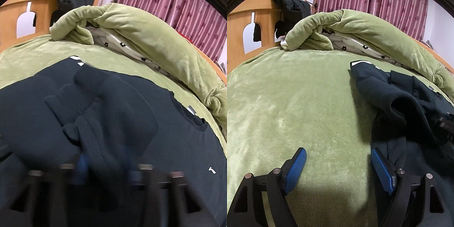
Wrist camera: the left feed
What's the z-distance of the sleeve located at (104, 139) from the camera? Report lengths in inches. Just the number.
4.5
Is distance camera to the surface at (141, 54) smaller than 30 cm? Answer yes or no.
no
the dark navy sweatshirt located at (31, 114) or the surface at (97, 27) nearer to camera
dark navy sweatshirt located at (31, 114)
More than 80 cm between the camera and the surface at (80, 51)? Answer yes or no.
no
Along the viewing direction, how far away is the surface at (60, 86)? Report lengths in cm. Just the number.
15.1
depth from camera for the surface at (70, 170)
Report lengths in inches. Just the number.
2.8
